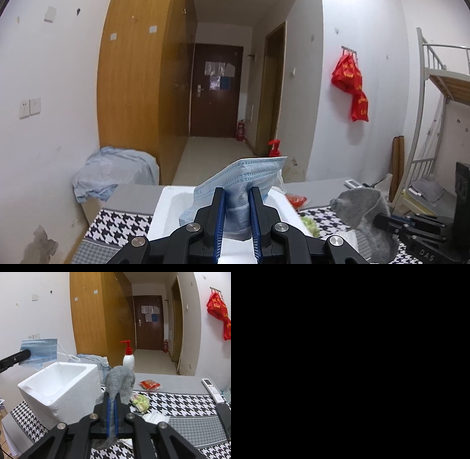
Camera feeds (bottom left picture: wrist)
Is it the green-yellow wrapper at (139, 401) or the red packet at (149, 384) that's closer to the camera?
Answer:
green-yellow wrapper
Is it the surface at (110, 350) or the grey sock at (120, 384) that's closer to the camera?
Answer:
grey sock at (120, 384)
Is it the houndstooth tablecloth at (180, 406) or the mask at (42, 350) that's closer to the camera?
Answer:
mask
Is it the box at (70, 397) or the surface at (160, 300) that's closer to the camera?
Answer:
box at (70, 397)
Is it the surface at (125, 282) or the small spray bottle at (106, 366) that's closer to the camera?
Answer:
small spray bottle at (106, 366)
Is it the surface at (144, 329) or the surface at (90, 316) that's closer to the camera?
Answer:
surface at (90, 316)
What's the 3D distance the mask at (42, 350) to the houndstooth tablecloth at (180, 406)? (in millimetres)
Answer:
437
